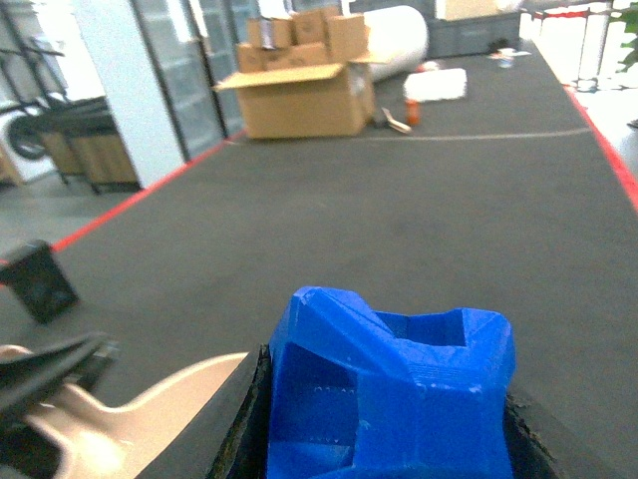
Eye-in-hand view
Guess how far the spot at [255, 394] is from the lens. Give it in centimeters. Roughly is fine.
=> About 7 cm.
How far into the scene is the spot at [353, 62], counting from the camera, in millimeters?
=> About 1327 mm.
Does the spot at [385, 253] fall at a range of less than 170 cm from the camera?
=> Yes.
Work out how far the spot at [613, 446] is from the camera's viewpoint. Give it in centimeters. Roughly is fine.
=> About 39 cm.
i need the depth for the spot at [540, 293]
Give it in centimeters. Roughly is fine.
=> About 60 cm.
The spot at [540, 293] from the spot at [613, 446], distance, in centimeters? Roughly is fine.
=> About 24 cm.
